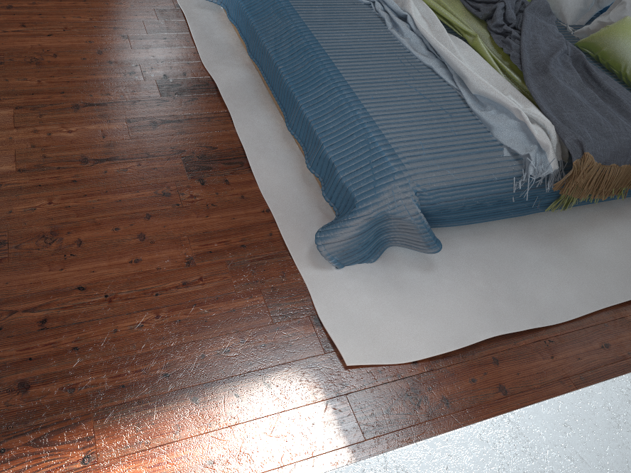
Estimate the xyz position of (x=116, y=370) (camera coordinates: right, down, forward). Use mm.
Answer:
(-540, 358, 1754)

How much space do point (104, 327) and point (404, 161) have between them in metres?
1.09

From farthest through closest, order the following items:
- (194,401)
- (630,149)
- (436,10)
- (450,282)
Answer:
1. (436,10)
2. (630,149)
3. (450,282)
4. (194,401)

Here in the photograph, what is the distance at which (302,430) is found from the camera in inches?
68.9

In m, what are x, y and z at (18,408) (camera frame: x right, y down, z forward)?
(-0.75, 0.43, 1.64)

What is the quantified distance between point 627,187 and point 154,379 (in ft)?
6.34

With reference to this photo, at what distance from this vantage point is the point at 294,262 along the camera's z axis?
213 cm

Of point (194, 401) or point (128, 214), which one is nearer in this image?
point (194, 401)

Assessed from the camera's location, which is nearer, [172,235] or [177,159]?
[172,235]

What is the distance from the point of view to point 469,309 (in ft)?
6.92

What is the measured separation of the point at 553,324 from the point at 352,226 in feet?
2.46

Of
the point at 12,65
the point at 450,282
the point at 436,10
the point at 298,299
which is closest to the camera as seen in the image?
the point at 298,299

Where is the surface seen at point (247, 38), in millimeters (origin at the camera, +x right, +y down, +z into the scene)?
(-330, -951, 2884)

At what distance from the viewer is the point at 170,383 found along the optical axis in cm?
176

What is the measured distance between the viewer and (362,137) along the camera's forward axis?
222cm

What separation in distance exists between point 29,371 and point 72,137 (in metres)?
0.98

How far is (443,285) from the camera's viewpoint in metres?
2.16

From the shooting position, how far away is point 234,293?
6.57ft

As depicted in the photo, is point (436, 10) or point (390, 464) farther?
point (436, 10)

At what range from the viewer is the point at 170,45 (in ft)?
9.55

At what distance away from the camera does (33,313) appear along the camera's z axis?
1.82m

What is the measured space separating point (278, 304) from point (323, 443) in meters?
0.44

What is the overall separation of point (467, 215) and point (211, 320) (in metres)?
0.98
